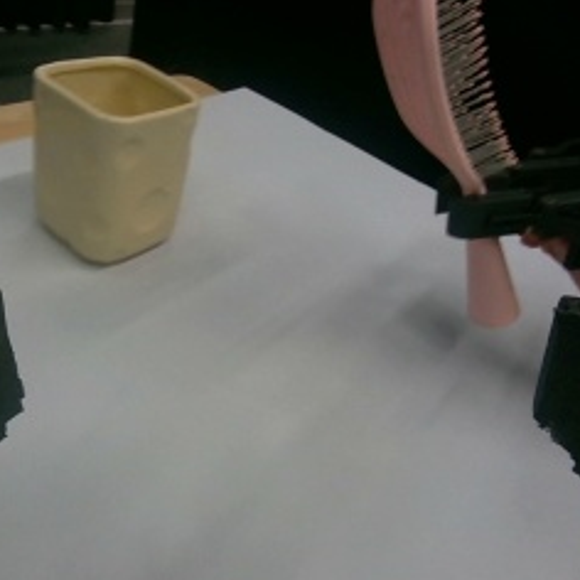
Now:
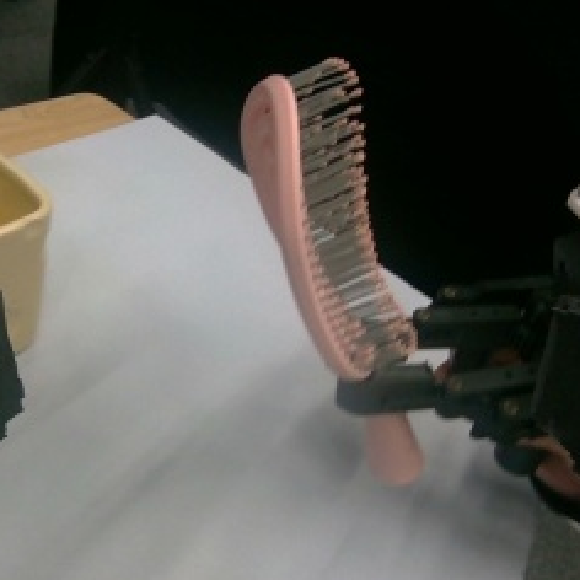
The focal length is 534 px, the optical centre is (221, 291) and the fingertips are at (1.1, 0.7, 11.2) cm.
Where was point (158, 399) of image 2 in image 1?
[277, 283]
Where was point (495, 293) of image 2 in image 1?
out of view
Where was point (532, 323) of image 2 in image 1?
out of view
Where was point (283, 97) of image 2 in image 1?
out of view
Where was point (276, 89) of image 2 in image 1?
out of view
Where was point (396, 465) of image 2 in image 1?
[494, 304]
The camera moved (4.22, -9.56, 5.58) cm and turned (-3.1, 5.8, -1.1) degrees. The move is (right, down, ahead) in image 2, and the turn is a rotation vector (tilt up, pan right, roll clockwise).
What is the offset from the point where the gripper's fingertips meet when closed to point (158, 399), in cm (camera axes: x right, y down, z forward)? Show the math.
In image 1: (277, 283)
Lens distortion: small
With the camera's turn undone = (277, 283) rotated by (3.1, -5.8, 1.1) degrees = (223, 255)
Disparity in y = 255 - 399 = -144 px
Pixels from centre = 255 - 291 = -36 px
Depth = (focal length * move down - pixels from centre * move ahead) / disparity = (534 * (-9.56) - (-36) * 5.58) / (-144) = (-5105.04 - (-200.88)) / (-144) = -4904.16 / (-144) = 34.1 cm
Right of the camera = (x - centre x) * depth / focal length = (158 - 221) * 34.1 / 534 = -4.0 cm
Down from the camera = (y - centre y) * depth / focal length = (399 - 291) * 34.1 / 534 = 6.9 cm
From the fingertips = (right, down, depth) - fingertips = (-4.0, 6.9, 34.1) - (1.1, 0.7, 11.2) = (-5.1, 6.2, 22.9) cm
Between the fingers? no
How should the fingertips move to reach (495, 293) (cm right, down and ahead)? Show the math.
In image 1: out of view, so can't triangulate
Estimated depth: about 25.6 cm
Right of the camera = (x - centre x) * depth / focal length = (495 - 221) * 25.6 / 534 = 13.1 cm
Down from the camera = (y - centre y) * depth / focal length = (293 - 291) * 25.6 / 534 = 0.1 cm
From the fingertips = (right, down, depth) - fingertips = (13.1, 0.1, 25.6) - (1.1, 0.7, 11.2) = (12.0, -0.6, 14.4) cm
Between the fingers? no
